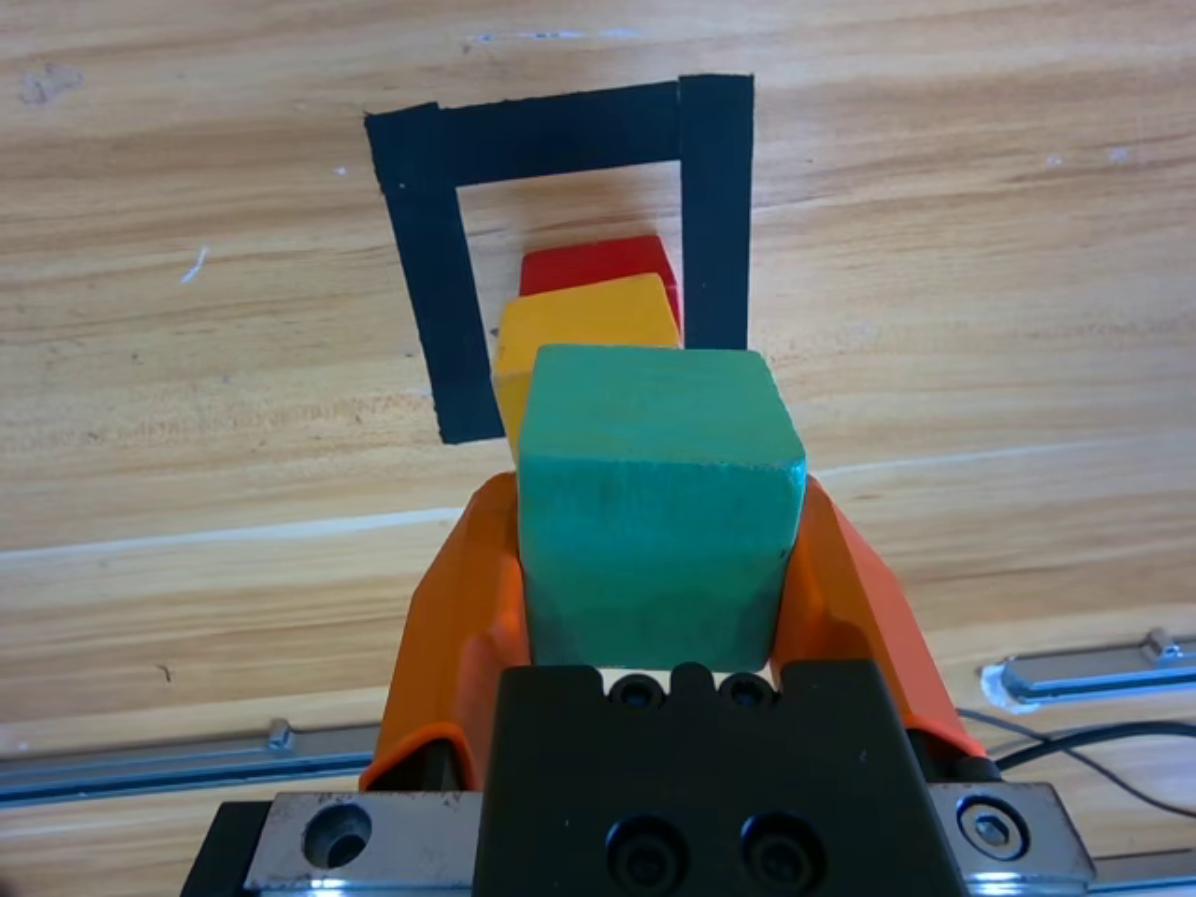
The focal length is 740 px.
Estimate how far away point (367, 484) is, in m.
0.257
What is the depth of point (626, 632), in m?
0.119
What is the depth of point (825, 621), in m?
0.100
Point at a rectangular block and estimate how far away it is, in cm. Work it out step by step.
Pixel: (662, 458)
Endpoints: (520, 502), (798, 513)
Size in pixels = sqrt((798 - 520)**2 + (513 - 502)**2) = 278 px
True size ~ 4.1 cm
Distance = focal length * true size / size in pixels = 740 * 4.1 / 278 = 10.9 cm
